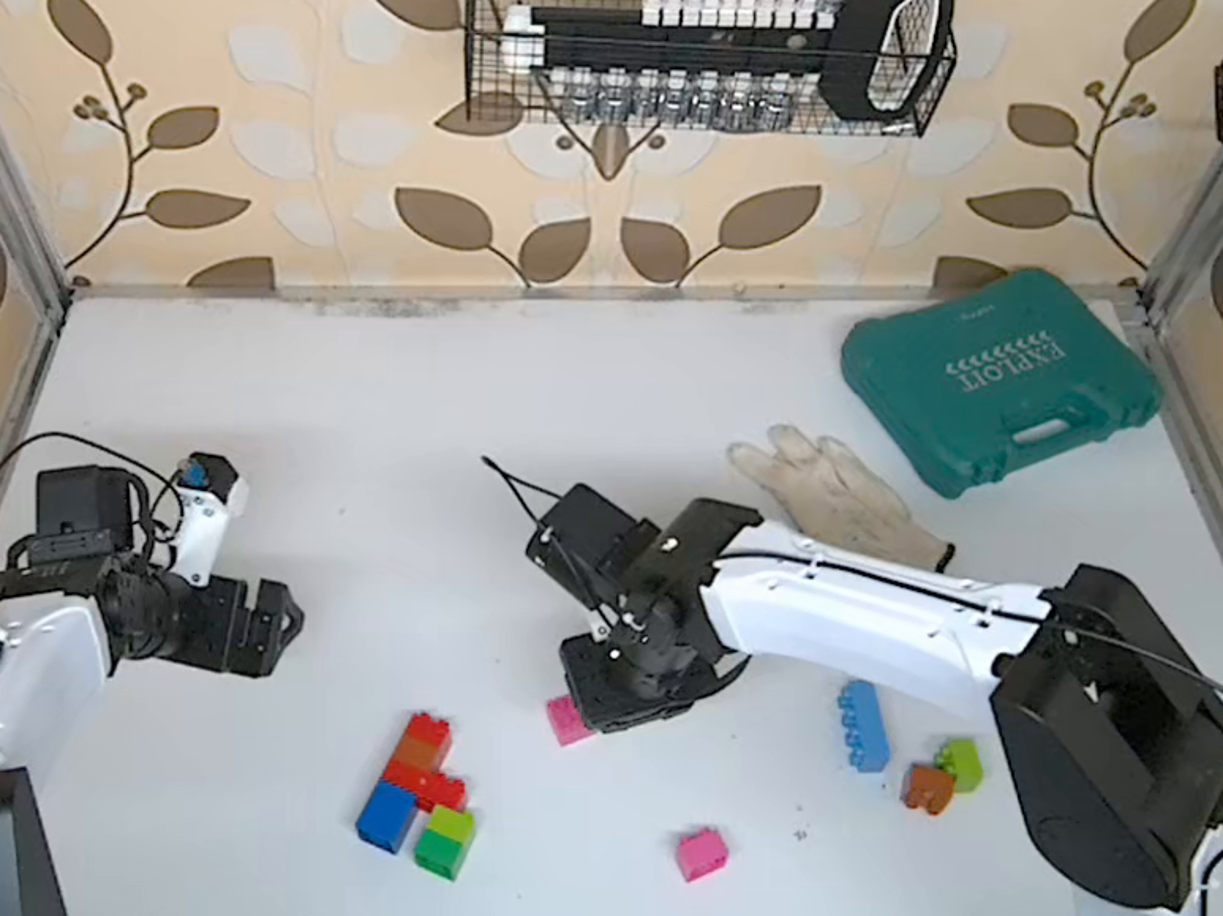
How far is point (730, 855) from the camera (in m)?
0.862
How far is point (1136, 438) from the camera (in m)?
1.097
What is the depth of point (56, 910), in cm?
47.2
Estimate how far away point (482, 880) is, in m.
0.865
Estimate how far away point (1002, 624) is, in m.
0.531
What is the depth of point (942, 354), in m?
1.109
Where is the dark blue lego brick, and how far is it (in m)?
(387, 817), 0.879 m
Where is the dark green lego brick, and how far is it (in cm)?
(438, 853), 84.5 cm
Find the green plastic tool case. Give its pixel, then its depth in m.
(974, 378), 1.090 m
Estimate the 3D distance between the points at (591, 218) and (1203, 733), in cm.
79.0
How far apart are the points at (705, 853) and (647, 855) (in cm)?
4.3
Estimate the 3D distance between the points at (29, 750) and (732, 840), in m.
0.544
